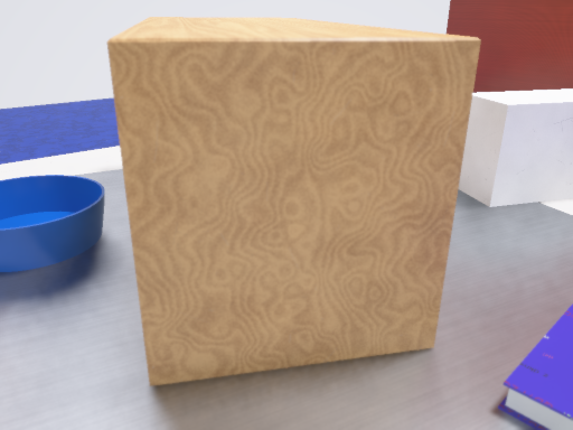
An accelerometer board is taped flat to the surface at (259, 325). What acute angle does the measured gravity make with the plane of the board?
about 0°
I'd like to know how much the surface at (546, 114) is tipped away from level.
about 90°
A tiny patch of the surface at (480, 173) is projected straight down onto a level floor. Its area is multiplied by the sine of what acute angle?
about 0°
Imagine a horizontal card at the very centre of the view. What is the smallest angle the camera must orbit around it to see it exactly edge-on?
about 23°
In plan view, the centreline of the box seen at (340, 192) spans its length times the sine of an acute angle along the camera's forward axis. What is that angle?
about 78°
